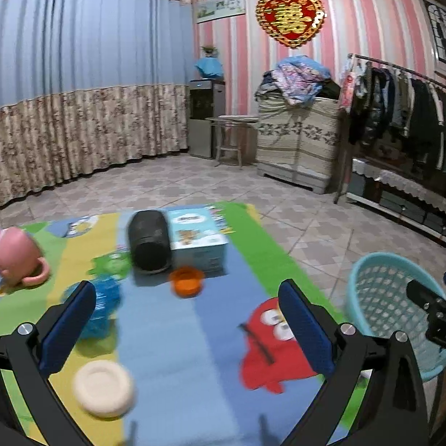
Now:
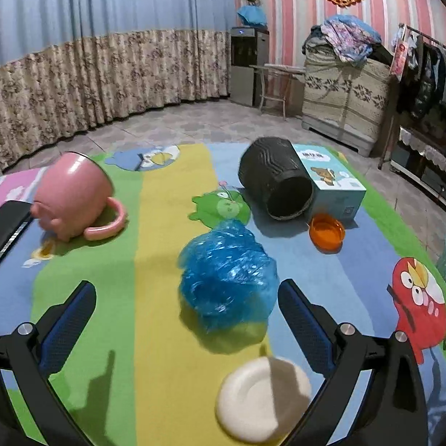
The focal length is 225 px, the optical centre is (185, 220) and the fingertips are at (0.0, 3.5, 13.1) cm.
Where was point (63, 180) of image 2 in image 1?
[9, 247]
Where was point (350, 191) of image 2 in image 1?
[207, 246]
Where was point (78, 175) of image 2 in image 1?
[17, 244]
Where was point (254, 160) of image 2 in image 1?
[134, 229]
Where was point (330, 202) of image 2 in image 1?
[190, 257]
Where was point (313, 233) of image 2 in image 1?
[172, 283]
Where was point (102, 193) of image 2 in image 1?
[34, 255]
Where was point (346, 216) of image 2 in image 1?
[213, 266]
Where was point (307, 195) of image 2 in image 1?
[165, 254]
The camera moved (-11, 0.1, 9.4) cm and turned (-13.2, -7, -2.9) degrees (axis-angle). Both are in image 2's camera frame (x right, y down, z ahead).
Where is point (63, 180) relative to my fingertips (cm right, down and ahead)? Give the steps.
In image 1: (9, 247)
Lens distortion: too large to triangulate
Depth ≈ 18.5 cm
Right of the camera ≈ -11.4 cm
Down from the camera ≈ -3.6 cm
Offset = (right, down, depth) - fingertips = (-11.4, -3.6, 18.5) - (0.0, 3.5, 13.1) = (-11.4, -7.1, 5.4) cm
Would closing now pinch that exact spot? no
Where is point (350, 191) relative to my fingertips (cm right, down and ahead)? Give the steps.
In image 1: (207, 246)
Lens distortion: too large to triangulate
Depth ≈ 18.6 cm
Right of the camera ≈ 17.2 cm
Down from the camera ≈ -3.0 cm
Offset = (right, down, depth) - fingertips = (17.2, -3.0, 18.6) - (0.0, 3.5, 13.1) = (17.2, -6.5, 5.5) cm
Would closing now pinch that exact spot? no
